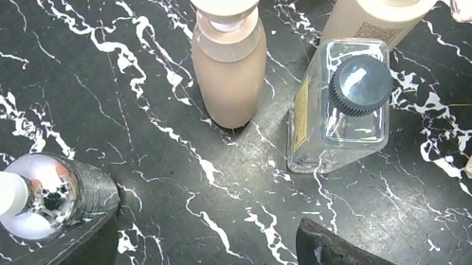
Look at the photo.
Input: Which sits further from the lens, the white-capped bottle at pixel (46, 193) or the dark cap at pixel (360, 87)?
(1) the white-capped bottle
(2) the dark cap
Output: (1) the white-capped bottle
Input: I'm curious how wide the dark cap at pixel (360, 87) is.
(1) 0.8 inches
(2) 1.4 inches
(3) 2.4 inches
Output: (2) 1.4 inches
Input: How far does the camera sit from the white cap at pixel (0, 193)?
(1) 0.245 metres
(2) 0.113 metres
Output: (1) 0.245 metres
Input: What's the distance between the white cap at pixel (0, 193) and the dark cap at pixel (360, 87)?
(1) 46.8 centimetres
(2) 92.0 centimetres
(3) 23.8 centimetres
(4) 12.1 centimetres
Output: (3) 23.8 centimetres
